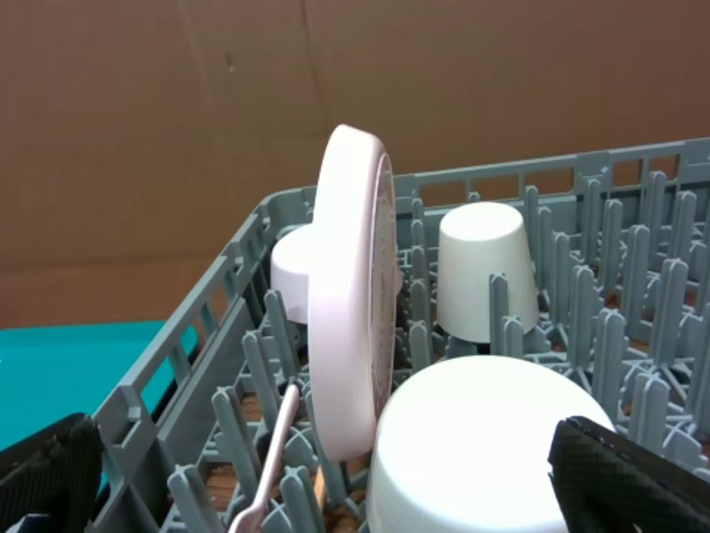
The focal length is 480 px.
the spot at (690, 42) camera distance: 50.3 cm
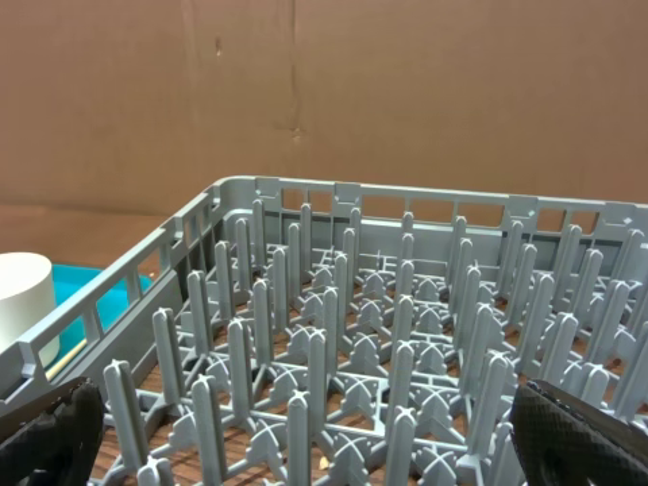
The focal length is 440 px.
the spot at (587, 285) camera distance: 38.3 cm
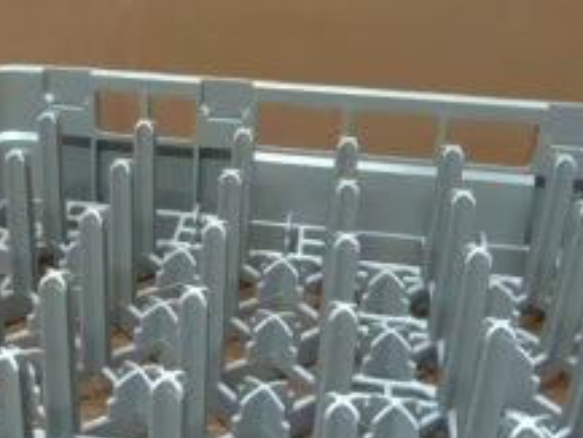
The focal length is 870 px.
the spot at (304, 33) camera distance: 58.0 cm
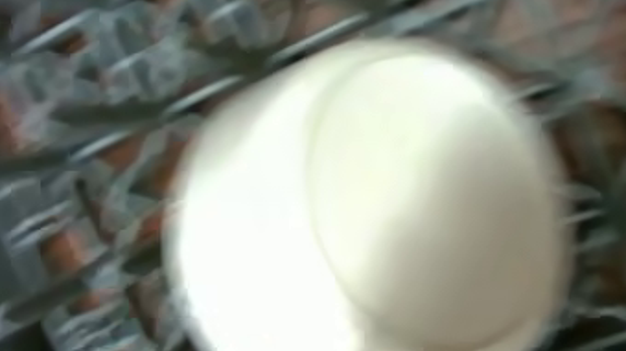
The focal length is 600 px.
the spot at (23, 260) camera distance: 29.3 cm
